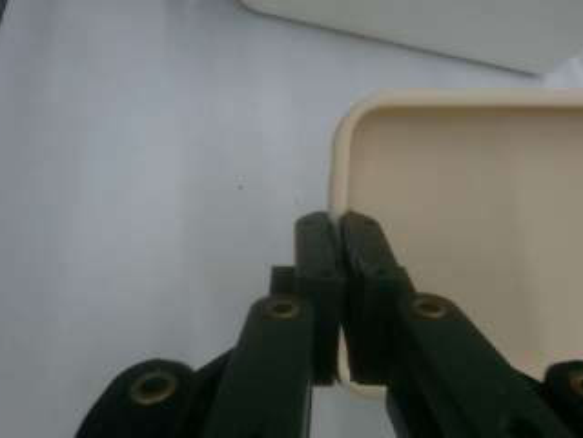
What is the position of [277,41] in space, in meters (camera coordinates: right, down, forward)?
(-0.008, -0.108, 0.239)

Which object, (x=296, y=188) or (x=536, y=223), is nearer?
(x=536, y=223)

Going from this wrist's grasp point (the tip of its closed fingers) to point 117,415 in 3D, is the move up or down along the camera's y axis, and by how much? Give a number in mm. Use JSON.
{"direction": "down", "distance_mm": 19}

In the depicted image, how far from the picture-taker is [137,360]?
15.1cm

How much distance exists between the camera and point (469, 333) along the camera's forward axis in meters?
0.06

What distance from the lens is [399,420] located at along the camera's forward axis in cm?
6.8

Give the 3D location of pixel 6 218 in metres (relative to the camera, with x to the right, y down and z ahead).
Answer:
(-0.113, 0.000, 0.158)

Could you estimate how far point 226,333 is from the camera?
16.5 centimetres

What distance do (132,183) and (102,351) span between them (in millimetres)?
72

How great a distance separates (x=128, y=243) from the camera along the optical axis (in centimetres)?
16.8

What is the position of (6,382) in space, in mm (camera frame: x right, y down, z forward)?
(-98, 56, 137)

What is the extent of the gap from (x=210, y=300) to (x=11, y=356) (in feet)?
0.23

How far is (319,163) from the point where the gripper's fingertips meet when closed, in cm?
10.8

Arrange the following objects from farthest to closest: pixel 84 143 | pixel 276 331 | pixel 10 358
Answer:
pixel 84 143 → pixel 10 358 → pixel 276 331

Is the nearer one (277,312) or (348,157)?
(277,312)

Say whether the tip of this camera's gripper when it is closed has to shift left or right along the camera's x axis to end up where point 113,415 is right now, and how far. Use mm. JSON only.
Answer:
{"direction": "left", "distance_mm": 34}

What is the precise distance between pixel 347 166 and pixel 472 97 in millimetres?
33

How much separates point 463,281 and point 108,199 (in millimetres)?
145

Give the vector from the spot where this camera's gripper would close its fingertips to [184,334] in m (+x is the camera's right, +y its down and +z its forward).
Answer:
(-0.054, 0.040, 0.048)

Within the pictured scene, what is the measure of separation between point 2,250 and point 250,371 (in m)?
0.14

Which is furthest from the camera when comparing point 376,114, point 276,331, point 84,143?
point 84,143

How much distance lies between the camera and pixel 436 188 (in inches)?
4.01

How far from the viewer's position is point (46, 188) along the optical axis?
16.7cm

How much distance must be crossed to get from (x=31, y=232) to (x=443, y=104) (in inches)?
6.19

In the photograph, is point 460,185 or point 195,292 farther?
point 195,292

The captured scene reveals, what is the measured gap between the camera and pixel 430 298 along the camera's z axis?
2.81 inches

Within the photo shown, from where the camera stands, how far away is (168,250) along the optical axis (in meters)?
0.17
